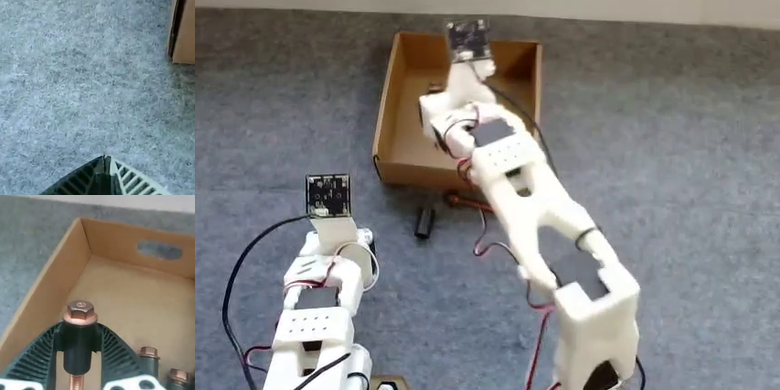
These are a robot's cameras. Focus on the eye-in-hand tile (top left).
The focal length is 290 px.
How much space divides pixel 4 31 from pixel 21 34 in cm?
1.1

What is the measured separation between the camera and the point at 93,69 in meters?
0.167

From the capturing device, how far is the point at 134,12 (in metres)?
0.179

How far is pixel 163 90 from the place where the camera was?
0.512 ft

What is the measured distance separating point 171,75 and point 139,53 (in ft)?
0.071

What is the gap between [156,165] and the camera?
14.0 centimetres

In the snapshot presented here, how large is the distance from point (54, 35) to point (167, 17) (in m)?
0.067

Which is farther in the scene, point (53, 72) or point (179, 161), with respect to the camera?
point (53, 72)

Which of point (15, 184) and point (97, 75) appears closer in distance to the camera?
point (15, 184)

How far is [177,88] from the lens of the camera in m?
0.156

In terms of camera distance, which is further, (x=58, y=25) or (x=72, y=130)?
(x=58, y=25)

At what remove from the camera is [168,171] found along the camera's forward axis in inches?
5.44

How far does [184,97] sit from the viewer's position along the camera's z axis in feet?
0.501

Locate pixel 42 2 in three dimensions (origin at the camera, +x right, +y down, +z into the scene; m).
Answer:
(-0.034, -0.058, 0.190)

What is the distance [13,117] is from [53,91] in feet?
0.082

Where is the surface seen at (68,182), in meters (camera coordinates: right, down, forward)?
(-0.010, 0.031, 0.105)

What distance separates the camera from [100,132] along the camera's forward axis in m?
0.150

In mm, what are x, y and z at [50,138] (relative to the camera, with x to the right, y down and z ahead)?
(-24, 21, 151)

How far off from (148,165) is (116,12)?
0.093 meters

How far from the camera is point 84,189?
10.5cm

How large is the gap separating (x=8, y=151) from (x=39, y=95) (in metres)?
0.033
